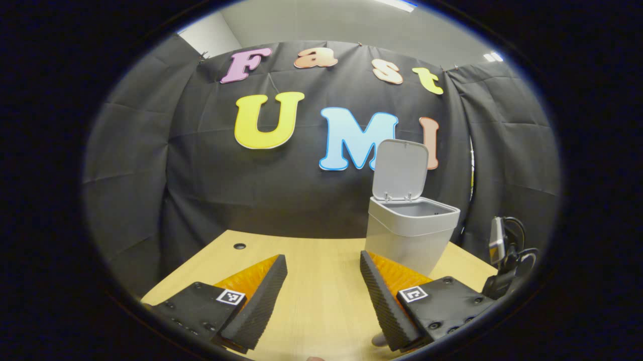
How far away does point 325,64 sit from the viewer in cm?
66.8

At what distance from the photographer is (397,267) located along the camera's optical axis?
0.342ft

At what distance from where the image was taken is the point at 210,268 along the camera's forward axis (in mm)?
406

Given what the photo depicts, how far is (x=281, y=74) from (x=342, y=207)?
872 millimetres

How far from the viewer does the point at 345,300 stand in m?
0.34

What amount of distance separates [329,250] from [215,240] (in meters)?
0.56

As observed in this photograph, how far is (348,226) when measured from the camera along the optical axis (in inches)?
31.01

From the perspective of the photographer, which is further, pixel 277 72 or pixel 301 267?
pixel 277 72

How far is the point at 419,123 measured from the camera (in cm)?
75.5

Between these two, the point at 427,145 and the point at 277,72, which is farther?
the point at 427,145

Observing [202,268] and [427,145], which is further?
[427,145]

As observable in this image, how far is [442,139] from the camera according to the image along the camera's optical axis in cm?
77.8

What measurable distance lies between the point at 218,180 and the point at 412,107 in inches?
46.65

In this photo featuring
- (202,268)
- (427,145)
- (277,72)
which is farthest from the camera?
(427,145)

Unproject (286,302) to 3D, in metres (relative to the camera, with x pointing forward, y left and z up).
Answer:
(0.326, 0.096, -0.378)

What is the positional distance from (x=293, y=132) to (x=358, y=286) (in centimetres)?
76.0

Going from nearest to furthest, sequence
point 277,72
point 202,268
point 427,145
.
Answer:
point 202,268, point 277,72, point 427,145

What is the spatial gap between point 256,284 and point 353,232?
0.77m

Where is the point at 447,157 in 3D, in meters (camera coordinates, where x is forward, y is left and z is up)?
(0.798, -0.839, 0.200)

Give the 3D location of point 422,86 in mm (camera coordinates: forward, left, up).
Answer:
(724, -698, 760)

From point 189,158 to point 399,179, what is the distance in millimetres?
1026

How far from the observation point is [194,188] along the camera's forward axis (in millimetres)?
694

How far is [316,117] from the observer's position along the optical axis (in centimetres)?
70.8
